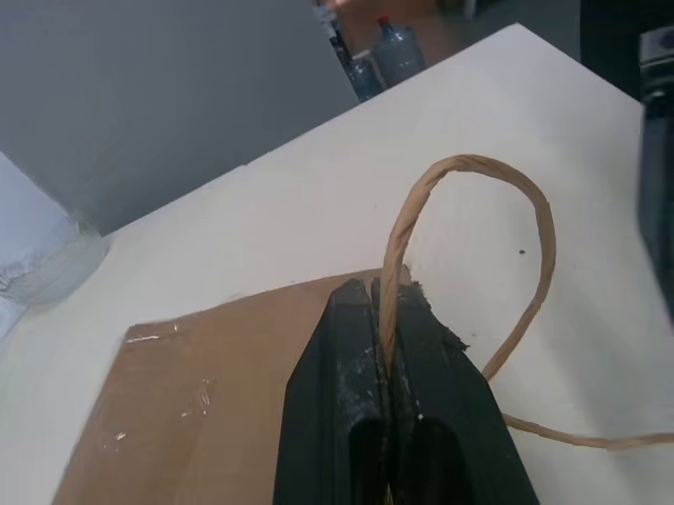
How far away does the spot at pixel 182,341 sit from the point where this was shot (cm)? 34.9 cm.
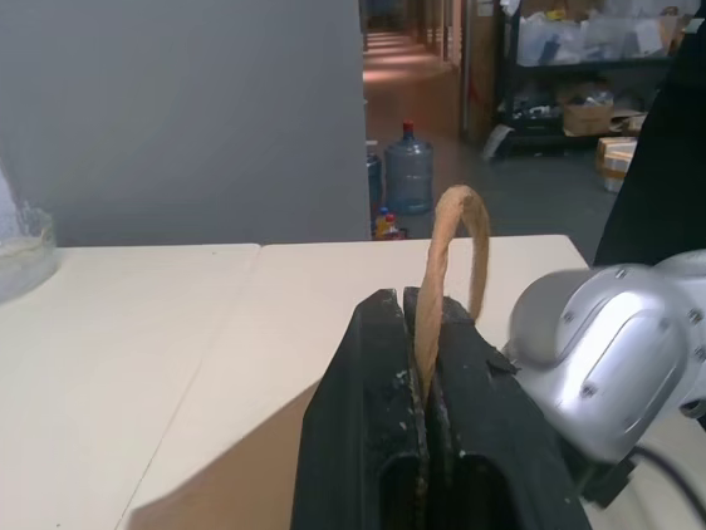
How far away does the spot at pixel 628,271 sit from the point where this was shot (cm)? 18.7 cm.
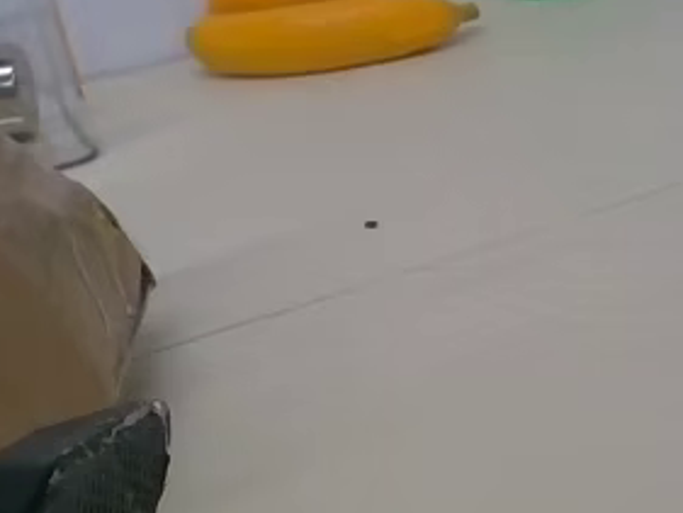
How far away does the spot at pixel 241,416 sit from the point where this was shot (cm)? 23.9 cm.
